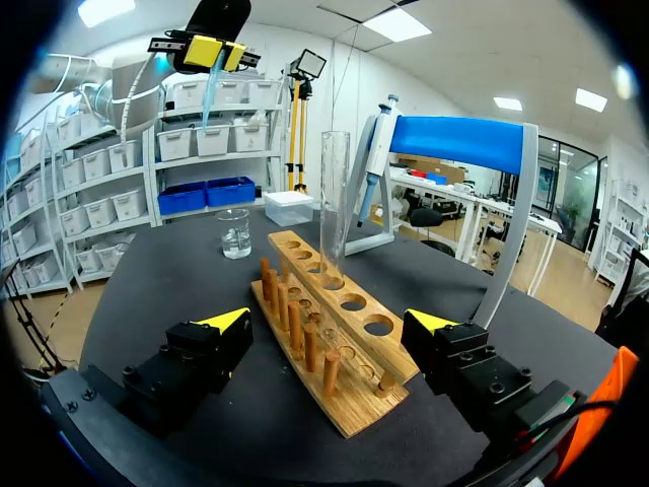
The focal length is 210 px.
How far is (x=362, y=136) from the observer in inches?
14.16

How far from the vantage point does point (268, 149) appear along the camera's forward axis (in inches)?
80.06

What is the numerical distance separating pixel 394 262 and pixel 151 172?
1.798 metres

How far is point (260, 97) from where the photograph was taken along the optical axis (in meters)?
1.470

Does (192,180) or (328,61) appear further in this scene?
(328,61)

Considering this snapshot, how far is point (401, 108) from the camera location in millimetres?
2961

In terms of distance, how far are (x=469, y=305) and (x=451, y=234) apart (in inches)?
115.96

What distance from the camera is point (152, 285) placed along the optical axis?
0.889 feet

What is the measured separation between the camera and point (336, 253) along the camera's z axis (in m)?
0.169

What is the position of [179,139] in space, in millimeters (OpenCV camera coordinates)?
(-1127, -736, 1204)

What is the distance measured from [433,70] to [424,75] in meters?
0.313

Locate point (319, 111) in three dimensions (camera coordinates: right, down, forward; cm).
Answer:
(-11.0, -153.6, 229.5)

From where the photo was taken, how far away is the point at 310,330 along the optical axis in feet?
0.484

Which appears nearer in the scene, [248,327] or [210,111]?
[248,327]

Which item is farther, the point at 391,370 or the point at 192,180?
the point at 192,180

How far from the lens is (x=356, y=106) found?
2543mm

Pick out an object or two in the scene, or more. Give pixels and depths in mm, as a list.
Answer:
- pipette (372,152): 308 mm

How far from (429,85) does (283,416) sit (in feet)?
15.759
